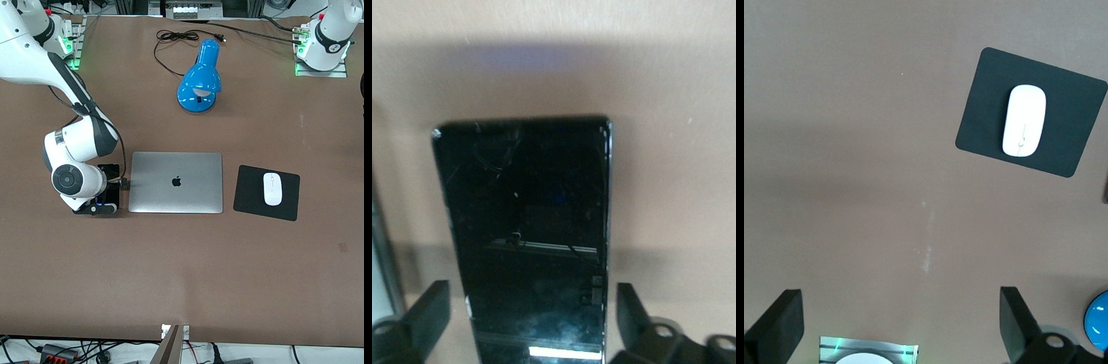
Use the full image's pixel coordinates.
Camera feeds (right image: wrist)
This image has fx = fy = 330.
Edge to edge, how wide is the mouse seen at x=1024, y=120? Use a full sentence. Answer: In reality, the mouse seen at x=1024, y=120 is 5.8 centimetres wide.
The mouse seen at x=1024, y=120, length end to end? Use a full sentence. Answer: The physical length of the mouse seen at x=1024, y=120 comes to roughly 11.2 centimetres.
